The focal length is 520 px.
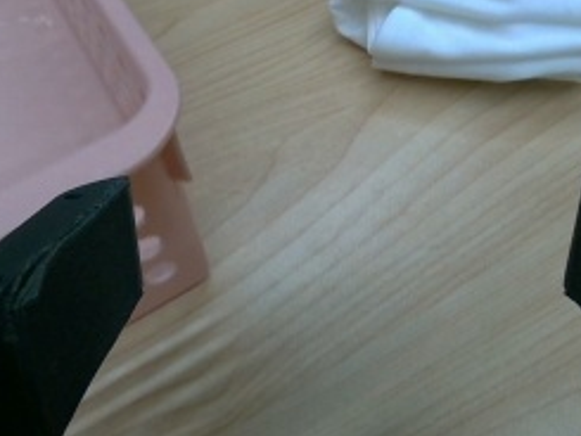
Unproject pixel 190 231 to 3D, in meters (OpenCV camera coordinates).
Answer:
(-0.028, 0.004, 0.145)

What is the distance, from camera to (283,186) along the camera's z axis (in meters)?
0.192

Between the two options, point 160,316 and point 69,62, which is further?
point 69,62

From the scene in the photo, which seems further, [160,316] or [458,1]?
[458,1]

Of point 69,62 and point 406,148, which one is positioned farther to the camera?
point 69,62

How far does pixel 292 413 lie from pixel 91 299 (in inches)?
3.47

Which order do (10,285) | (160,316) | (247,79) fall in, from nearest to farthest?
(10,285) → (160,316) → (247,79)

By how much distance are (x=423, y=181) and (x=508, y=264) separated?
0.042 m

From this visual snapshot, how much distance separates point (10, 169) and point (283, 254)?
11.5 centimetres

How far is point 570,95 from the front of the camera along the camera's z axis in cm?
20.6

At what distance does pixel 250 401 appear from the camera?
15.3 centimetres

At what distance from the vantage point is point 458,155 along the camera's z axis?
0.194 metres

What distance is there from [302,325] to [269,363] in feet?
0.051

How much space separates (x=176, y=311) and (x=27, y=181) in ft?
0.279

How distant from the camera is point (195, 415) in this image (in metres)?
0.152

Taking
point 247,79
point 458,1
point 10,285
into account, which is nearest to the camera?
point 10,285

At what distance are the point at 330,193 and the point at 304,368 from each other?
0.064 m

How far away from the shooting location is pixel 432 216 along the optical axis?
18.1cm

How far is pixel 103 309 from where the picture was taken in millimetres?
85

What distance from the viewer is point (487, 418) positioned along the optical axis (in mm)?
145

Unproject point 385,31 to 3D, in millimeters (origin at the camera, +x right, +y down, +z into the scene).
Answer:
(38, -74, 200)

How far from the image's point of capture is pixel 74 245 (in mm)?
76

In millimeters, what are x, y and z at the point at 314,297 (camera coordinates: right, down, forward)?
(8, 26, 168)
